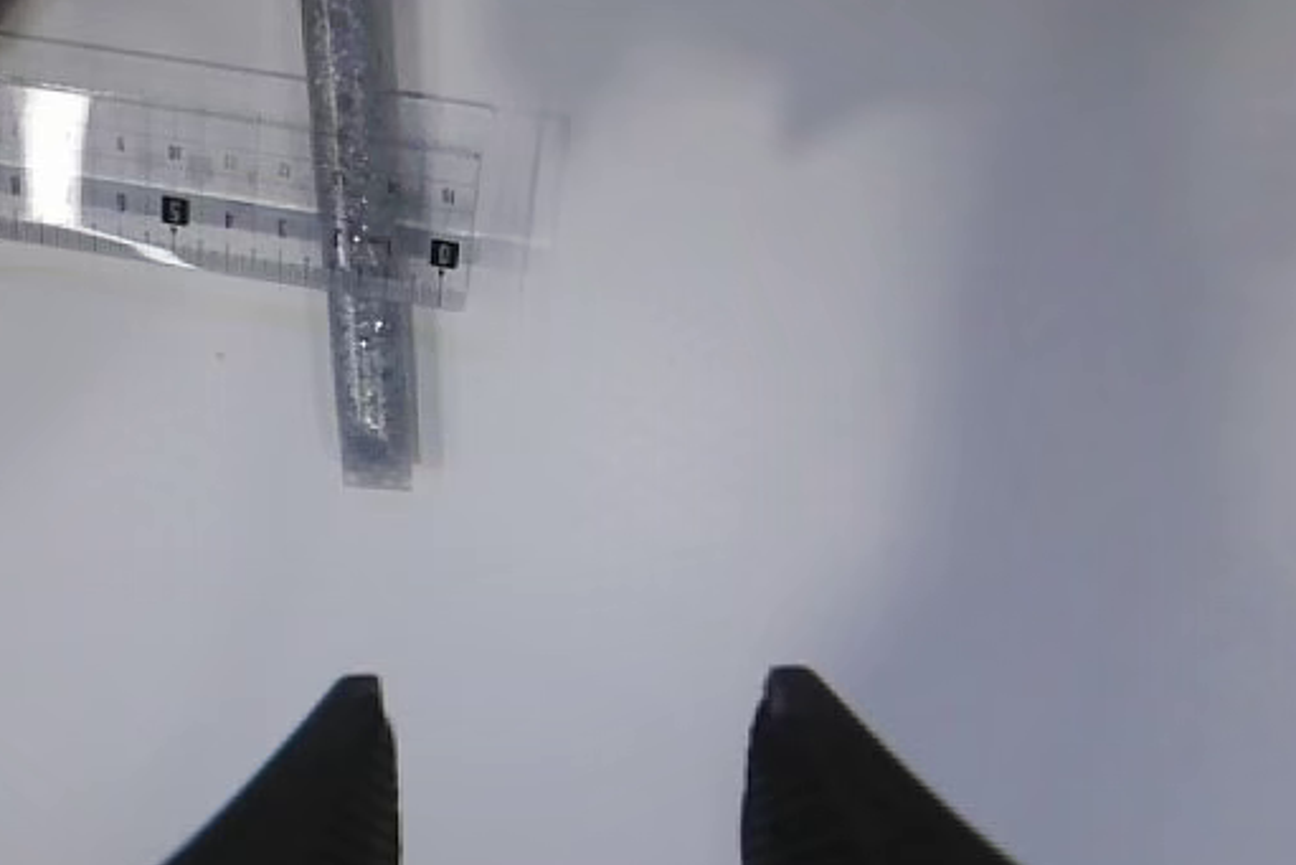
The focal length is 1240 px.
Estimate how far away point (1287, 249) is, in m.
0.223
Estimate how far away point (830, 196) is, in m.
0.229
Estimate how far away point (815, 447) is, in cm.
24.6
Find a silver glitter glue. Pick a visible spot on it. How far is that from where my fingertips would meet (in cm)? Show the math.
Where the fingertips would meet: pixel (564, 708), depth ~ 12.1 cm
Silver glitter glue: pixel (358, 219), depth ~ 22.7 cm
Ahead = object depth - fingertip depth = 22.7 - 12.1 = 10.6 cm
Right of the fingertips ~ -3.8 cm
Down from the fingertips ~ -6.7 cm
Total distance = sqrt(ahead**2 + right**2 + down**2) = sqrt(10.6**2 + (-3.8)**2 + (-6.7)**2) = 13.1 cm
